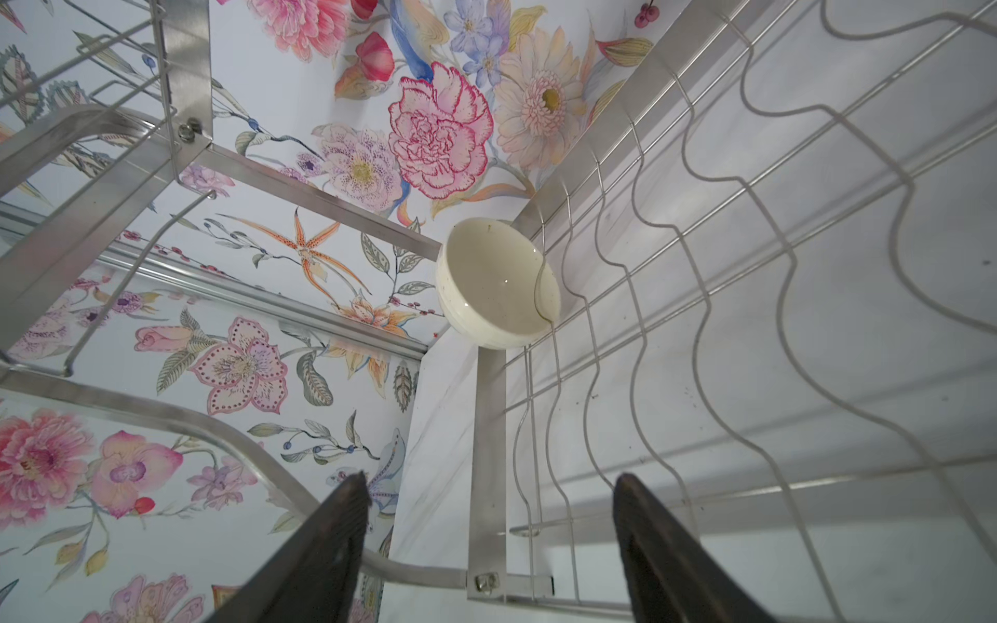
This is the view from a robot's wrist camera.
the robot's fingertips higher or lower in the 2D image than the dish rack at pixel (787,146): Lower
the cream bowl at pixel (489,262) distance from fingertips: 9 inches
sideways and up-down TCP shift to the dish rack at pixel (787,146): Right by 7 inches / up by 3 inches
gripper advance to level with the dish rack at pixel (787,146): 6 inches
